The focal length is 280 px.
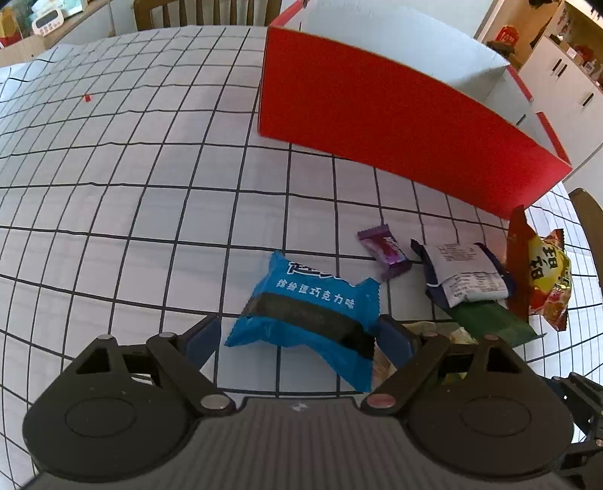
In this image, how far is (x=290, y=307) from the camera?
14.0 centimetres

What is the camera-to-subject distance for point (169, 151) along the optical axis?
0.212 metres

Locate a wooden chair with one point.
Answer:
(216, 13)

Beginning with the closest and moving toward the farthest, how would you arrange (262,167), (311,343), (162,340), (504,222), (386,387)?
1. (386,387)
2. (162,340)
3. (311,343)
4. (262,167)
5. (504,222)

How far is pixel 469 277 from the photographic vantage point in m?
0.174

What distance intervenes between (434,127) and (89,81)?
1.321 ft

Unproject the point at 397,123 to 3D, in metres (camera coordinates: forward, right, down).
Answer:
(0.182, 0.073, -0.093)

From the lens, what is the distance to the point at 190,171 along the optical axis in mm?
206

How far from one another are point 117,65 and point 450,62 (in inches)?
17.69

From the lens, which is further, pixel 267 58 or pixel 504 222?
pixel 504 222

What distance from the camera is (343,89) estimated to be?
167mm

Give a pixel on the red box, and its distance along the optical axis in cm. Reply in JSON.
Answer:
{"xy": [396, 124], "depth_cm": 18.4}

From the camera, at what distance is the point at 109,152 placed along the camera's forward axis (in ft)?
0.667

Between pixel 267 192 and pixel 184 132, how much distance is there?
0.102m

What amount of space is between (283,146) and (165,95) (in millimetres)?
148

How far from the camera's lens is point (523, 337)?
0.137 m

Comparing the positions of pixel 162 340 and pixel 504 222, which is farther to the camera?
pixel 504 222

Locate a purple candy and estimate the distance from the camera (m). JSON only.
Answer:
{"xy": [384, 250], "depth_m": 0.195}

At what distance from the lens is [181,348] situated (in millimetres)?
92

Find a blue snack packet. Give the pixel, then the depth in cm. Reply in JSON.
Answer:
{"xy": [312, 308], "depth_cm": 13.9}

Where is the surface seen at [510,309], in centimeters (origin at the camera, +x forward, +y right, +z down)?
(17.5, 17.0, 4.7)
